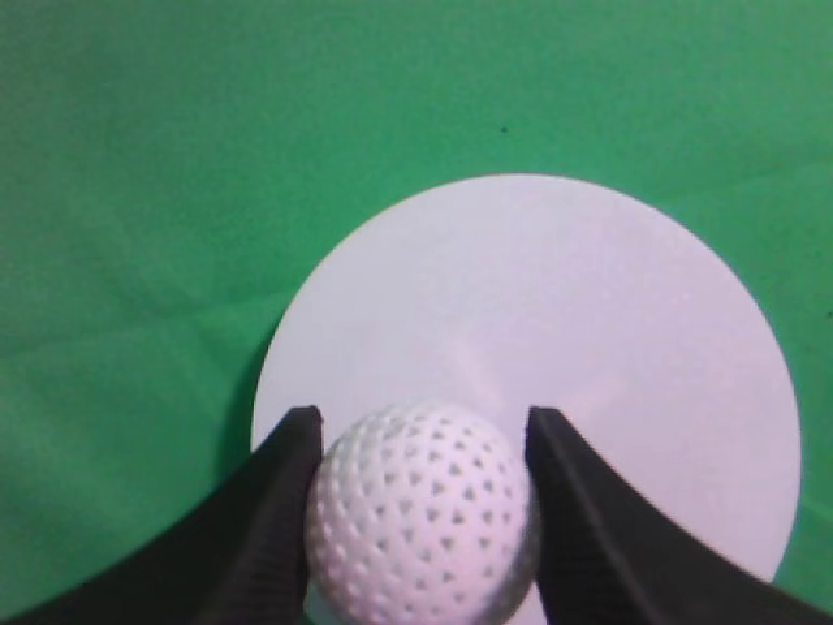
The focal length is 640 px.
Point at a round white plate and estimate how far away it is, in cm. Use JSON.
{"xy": [499, 296], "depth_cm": 14.7}
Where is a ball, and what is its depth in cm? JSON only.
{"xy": [423, 521], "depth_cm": 9.1}
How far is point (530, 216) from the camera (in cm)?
14.6
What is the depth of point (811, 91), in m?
0.142
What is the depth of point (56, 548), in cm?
17.9
